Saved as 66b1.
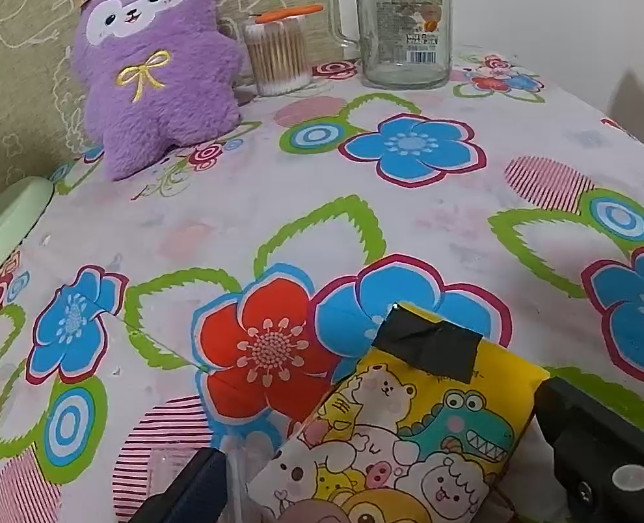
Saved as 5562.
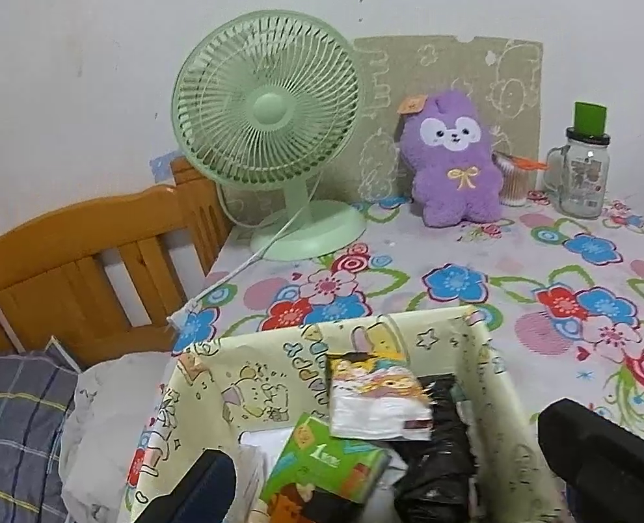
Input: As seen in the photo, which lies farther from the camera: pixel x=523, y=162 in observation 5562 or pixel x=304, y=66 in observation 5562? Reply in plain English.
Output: Pixel x=523, y=162 in observation 5562.
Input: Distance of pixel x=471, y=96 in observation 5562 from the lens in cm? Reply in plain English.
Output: Its depth is about 60.2 centimeters.
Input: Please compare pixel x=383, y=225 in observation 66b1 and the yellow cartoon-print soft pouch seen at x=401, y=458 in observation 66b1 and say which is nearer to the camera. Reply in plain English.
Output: The yellow cartoon-print soft pouch seen at x=401, y=458 in observation 66b1 is nearer.
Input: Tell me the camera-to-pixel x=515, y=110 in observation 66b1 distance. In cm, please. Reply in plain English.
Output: I'd estimate 26.2 centimeters.
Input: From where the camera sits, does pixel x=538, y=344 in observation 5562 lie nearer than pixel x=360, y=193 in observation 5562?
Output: Yep
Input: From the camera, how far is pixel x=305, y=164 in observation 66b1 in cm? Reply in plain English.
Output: Roughly 23.9 centimeters from the viewpoint.
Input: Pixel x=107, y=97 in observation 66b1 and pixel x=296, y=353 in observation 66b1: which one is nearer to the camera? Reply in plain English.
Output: Pixel x=296, y=353 in observation 66b1 is the nearer one.
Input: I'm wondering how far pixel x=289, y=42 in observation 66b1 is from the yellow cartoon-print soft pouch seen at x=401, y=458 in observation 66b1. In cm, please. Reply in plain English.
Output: Estimated: 34.2 centimeters.
